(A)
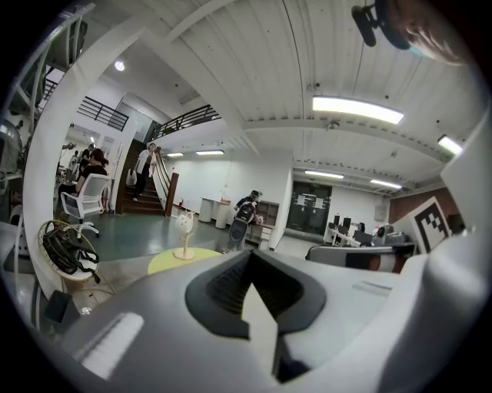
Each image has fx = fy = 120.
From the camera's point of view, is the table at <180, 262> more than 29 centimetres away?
yep
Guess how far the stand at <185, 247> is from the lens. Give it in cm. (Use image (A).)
roughly 72 centimetres
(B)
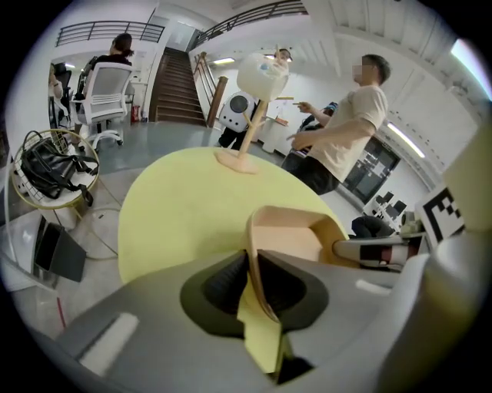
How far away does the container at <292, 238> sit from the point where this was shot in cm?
roughly 15 centimetres
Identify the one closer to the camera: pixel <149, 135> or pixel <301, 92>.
pixel <149, 135>
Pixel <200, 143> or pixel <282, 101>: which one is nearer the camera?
pixel <200, 143>
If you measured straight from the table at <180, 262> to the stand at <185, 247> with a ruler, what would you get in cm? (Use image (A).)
roughly 12 centimetres
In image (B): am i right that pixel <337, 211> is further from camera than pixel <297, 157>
yep
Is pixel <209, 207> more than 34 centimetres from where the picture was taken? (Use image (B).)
nope
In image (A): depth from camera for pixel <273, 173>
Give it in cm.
roughly 319 centimetres
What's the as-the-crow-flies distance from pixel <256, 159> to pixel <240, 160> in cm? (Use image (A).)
roughly 51 centimetres
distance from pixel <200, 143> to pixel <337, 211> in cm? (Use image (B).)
roughly 317 centimetres
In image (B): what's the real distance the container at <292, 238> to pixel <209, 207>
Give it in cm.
roughly 14 centimetres
